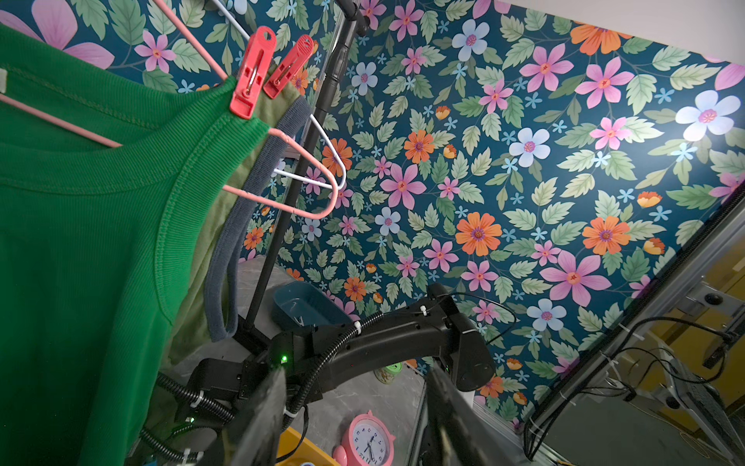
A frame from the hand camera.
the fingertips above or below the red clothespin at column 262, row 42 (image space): below
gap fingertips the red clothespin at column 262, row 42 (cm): 20.4
